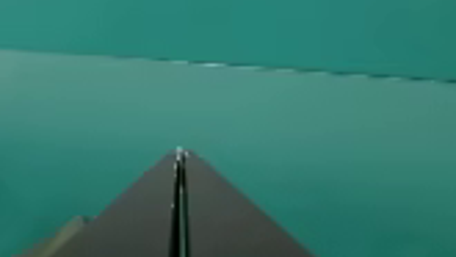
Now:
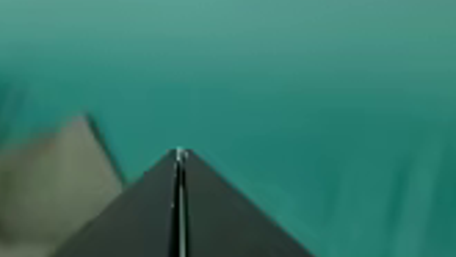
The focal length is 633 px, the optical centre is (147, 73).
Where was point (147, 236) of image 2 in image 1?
on the gripper
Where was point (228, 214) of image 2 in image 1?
on the gripper
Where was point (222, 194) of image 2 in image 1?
on the gripper
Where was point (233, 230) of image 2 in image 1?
on the gripper
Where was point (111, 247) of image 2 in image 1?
on the gripper
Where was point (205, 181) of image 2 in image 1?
on the gripper
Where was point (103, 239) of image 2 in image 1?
on the gripper
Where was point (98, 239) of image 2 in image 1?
on the gripper
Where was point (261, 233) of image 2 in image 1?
on the gripper
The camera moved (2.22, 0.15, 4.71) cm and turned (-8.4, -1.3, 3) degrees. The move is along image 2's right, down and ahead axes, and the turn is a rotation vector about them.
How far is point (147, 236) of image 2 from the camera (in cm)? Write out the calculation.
Match in image 1: it moves with the camera, so can't triangulate
Depth ~ 11.7 cm
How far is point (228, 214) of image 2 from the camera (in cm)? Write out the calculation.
Match in image 1: it moves with the camera, so can't triangulate
Depth ~ 12.8 cm
